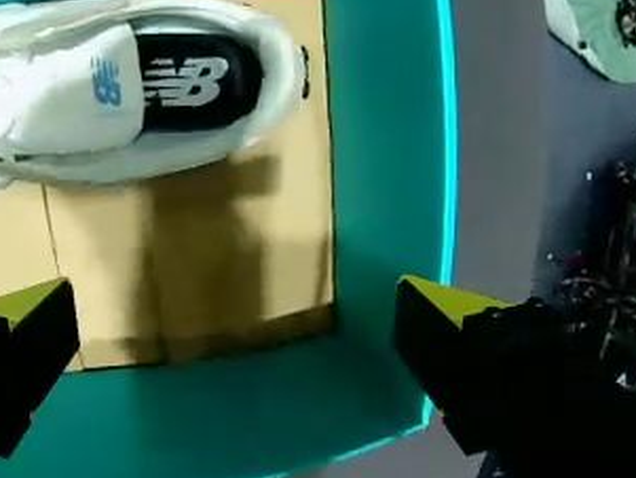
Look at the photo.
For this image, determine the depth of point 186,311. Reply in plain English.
32.9 cm from the camera.

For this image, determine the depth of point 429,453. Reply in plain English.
55.1 cm from the camera.

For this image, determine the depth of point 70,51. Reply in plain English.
17.7 cm from the camera.

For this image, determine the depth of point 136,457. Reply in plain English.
24.3 cm from the camera.

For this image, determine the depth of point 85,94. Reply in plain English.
18.4 cm from the camera.

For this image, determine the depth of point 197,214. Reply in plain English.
30.8 cm from the camera.

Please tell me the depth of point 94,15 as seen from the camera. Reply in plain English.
Depth: 16.9 cm.

